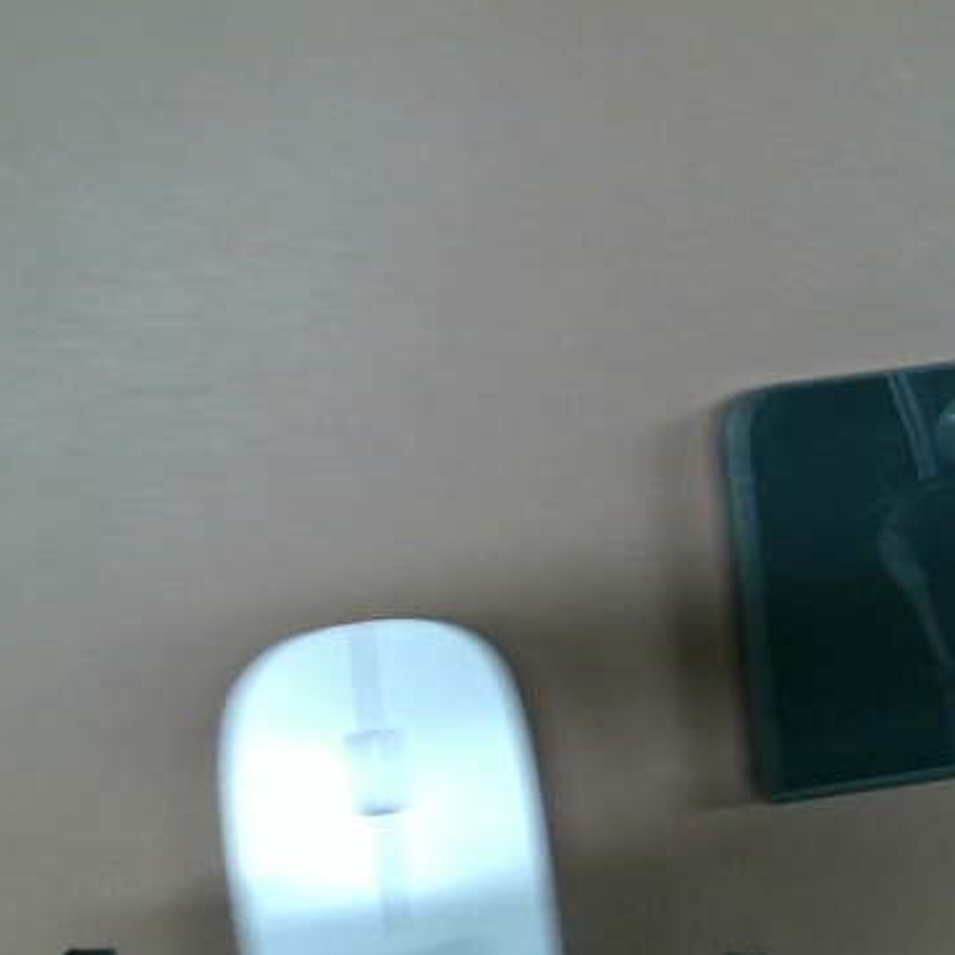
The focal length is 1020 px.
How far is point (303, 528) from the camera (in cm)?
21.1
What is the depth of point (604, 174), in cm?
20.8
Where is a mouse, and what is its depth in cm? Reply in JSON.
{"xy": [381, 791], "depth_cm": 20.0}
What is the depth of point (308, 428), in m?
0.209
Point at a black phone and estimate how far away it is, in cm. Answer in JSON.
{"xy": [911, 502], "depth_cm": 20.9}
